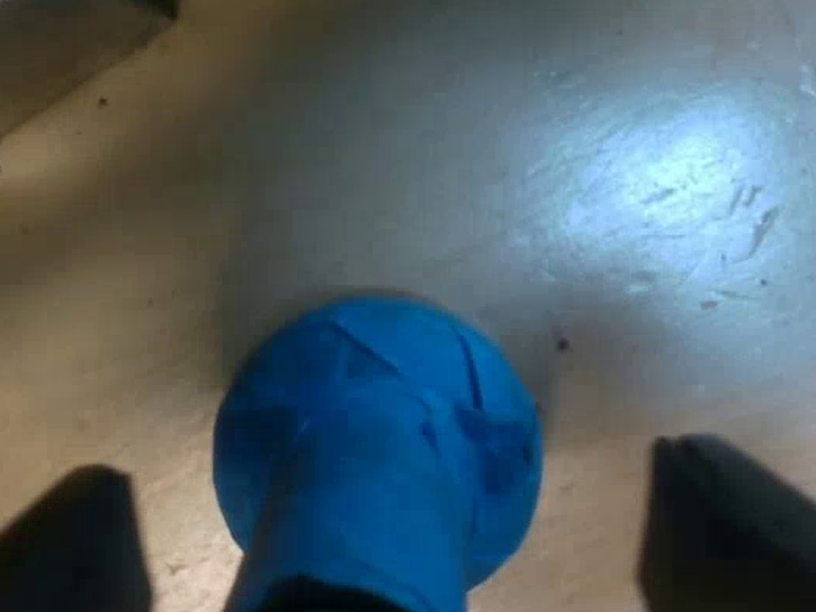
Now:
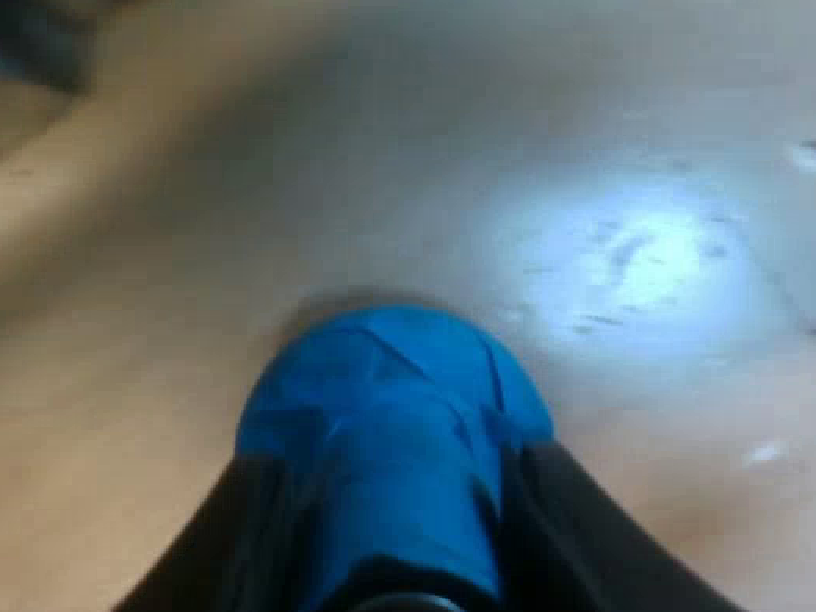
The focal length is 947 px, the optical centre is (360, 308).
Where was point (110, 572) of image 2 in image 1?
[179, 535]
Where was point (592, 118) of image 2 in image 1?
[739, 66]
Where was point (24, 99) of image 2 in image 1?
[113, 21]
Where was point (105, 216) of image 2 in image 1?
[188, 155]
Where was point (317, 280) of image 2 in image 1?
[417, 235]
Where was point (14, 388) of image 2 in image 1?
[83, 338]
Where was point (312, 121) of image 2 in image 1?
[423, 57]
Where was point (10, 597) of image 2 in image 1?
hidden
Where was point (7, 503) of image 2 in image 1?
[71, 458]
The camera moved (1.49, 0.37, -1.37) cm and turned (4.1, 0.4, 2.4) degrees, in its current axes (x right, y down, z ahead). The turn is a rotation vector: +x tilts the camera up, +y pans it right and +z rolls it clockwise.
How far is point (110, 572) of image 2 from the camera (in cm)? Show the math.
Same point in image 1: (179, 535)
Lens distortion: small
Without the rotation = (179, 535) rotated by (-4.1, -0.4, -2.4) degrees = (180, 616)
Shift in x = 180 − 110 = 70 px
Pixels from centre = 180 − 360 = -180 px
Depth = (focal length × move right − pixels from centre × move ahead) ÷ shift = (947 × 1.49 − (-180) × (-1.37)) ÷ 70 = (1411.03 − 246.6) ÷ 70 = 1164.43 ÷ 70 = 16.6 cm
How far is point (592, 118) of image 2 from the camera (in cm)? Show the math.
Same point in image 1: (739, 66)
Lens distortion: small
Without the rotation = (739, 66) rotated by (-4.1, -0.4, -2.4) degrees = (717, 122)
Shift in x = 717 − 592 = 125 px
Pixels from centre = 717 − 360 = 357 px
Depth = (focal length × move right − pixels from centre × move ahead) ÷ shift = (947 × 1.49 − 357 × (-1.37)) ÷ 125 = (1411.03 − (-489.09)) ÷ 125 = 1900.12 ÷ 125 = 15.2 cm
